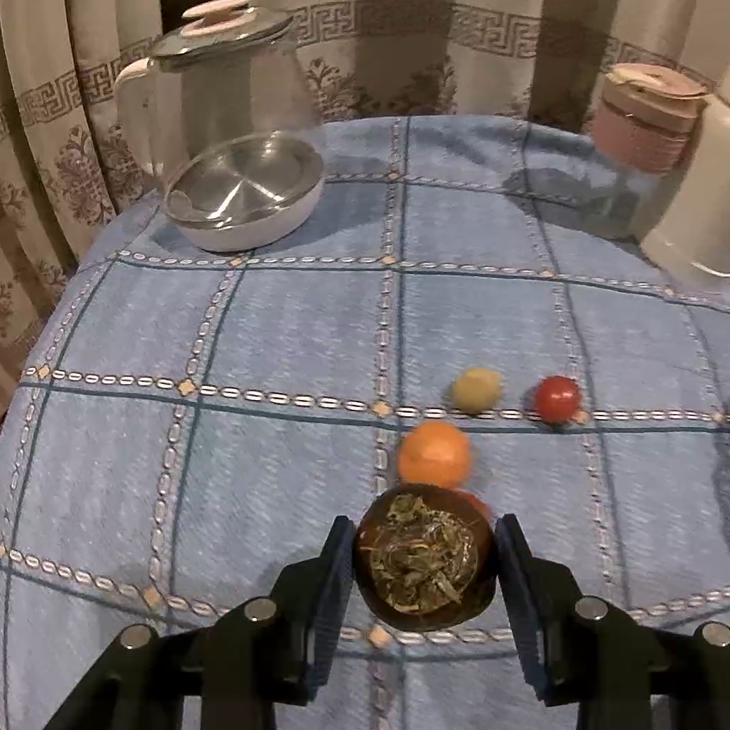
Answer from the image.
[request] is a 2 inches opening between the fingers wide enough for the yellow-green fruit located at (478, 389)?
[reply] yes
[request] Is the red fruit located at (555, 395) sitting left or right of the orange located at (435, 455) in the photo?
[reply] right
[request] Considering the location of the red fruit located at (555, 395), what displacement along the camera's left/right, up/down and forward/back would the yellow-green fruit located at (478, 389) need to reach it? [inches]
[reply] right by 1.9 inches, down by 0.1 inches, forward by 0.1 inches
